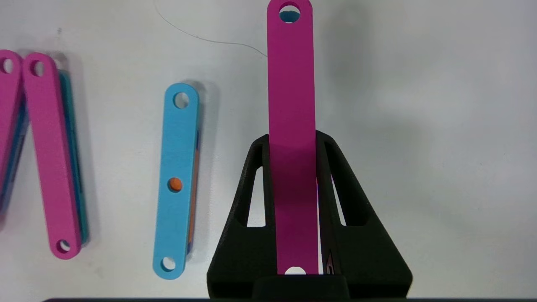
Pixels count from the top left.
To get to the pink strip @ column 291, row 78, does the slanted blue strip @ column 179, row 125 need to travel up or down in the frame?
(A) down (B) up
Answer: B
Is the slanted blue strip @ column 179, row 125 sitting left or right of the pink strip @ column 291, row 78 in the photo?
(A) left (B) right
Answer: A
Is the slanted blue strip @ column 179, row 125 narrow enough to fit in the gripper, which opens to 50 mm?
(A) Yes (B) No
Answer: A
